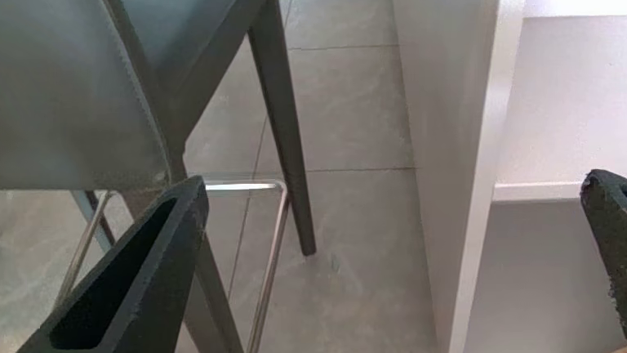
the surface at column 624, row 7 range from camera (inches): 24.9
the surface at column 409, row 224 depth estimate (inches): 39.8
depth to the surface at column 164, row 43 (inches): 17.1
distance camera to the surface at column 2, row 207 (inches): 46.9
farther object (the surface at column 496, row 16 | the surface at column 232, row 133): surface at column 232, row 133
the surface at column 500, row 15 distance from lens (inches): 12.9
